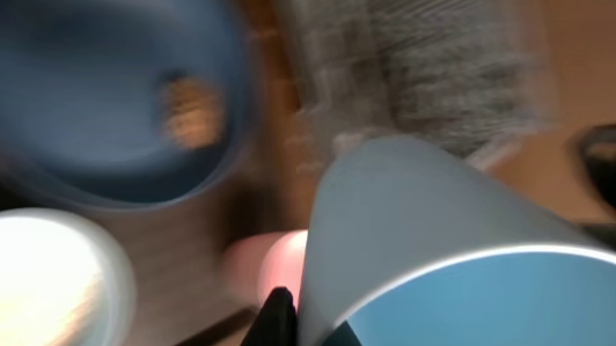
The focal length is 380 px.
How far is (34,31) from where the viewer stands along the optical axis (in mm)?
265

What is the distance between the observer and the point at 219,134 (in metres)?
0.34

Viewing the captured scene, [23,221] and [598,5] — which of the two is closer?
[23,221]

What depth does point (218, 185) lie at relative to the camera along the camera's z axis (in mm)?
355

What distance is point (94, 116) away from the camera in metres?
0.29

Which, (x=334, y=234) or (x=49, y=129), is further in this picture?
(x=49, y=129)

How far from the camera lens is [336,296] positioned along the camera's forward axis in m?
0.07

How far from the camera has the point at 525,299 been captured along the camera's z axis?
0.11 m

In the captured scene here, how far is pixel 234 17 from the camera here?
14.99 inches

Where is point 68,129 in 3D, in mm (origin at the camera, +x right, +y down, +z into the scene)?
(-179, -33, 276)

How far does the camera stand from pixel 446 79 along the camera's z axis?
0.62 meters

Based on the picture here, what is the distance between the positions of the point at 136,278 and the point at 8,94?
6.39 inches

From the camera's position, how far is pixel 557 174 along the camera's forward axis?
837 mm

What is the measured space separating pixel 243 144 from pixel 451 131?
388 mm

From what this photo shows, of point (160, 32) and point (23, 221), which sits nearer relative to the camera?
point (23, 221)

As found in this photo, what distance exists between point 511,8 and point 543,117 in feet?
0.68

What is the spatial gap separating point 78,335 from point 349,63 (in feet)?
1.09

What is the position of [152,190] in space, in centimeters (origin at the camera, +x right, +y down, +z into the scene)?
(-12.1, 1.4, 28.9)

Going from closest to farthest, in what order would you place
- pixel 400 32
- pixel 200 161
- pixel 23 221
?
pixel 23 221 < pixel 200 161 < pixel 400 32

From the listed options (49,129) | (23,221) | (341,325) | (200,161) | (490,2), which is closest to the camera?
(341,325)

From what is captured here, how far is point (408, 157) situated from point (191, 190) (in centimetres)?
21.0

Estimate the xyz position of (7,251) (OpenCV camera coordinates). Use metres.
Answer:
(-0.191, 0.050, 0.231)

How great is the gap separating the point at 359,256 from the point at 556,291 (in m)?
0.06
